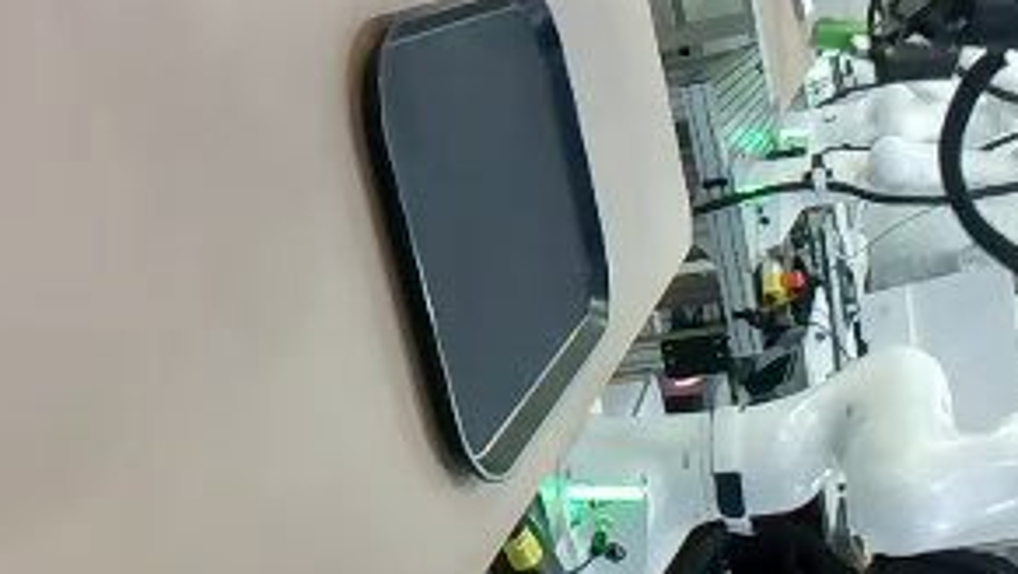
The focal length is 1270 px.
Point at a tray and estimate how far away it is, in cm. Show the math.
Pixel: (470, 99)
Endpoints: (446, 6), (539, 426)
Size in pixels = √((539 − 446)² + (426 − 6)²) = 430 px
True size ≈ 26.4 cm
Distance = focal length × true size ÷ size in pixels = 1270 × 26.4 ÷ 430 = 78.0 cm
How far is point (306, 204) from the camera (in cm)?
56.8
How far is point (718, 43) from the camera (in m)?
3.077
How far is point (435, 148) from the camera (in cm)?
70.4
